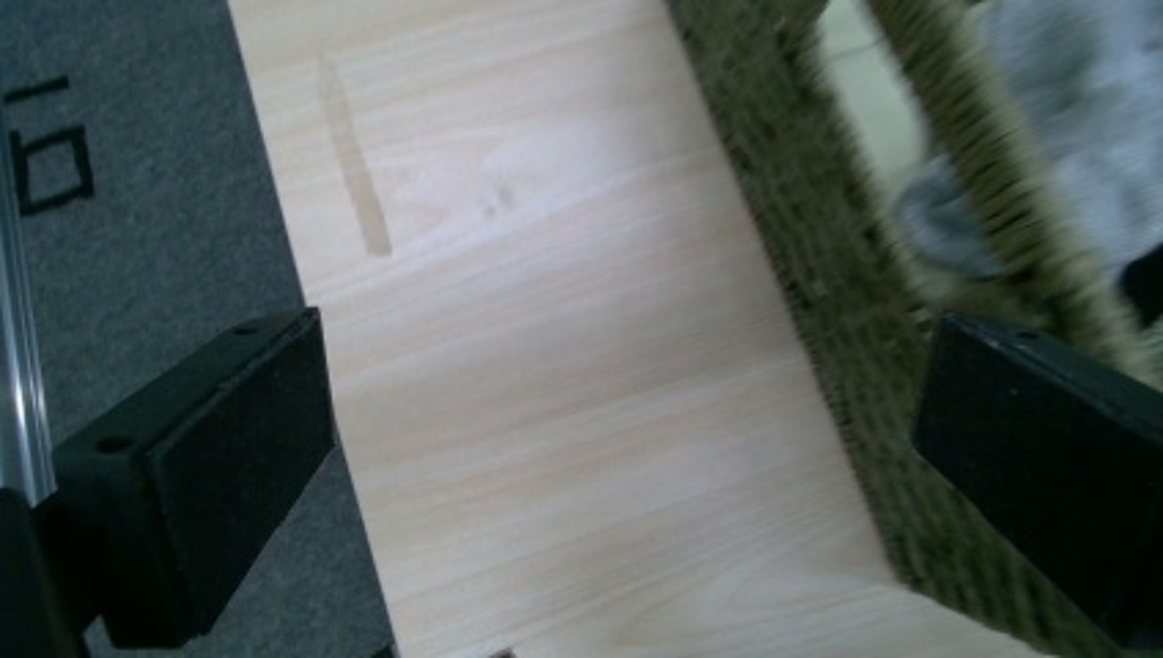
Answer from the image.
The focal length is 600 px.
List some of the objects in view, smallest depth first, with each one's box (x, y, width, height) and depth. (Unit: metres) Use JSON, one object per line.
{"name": "green woven basket", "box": [669, 0, 494, 655], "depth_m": 0.179}
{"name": "gray cloth", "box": [900, 0, 263, 277], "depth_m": 0.183}
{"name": "gray cloth", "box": [0, 0, 389, 655], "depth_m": 0.882}

